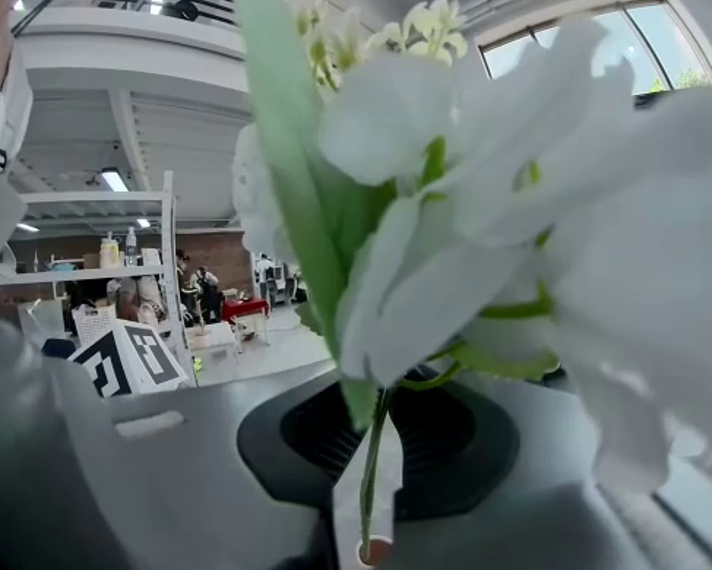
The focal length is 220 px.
[INFO] range offset the surface at 259,350 behind the surface at 249,367 (m): 0.6
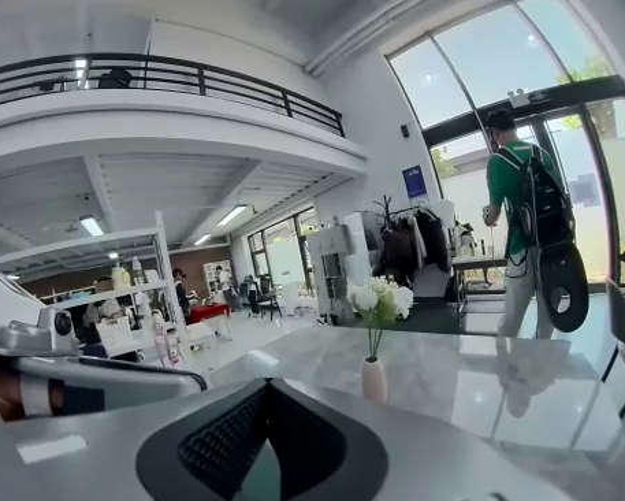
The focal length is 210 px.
[INFO] range offset the surface at 341,108 behind the surface at 331,341 (m): 3.1
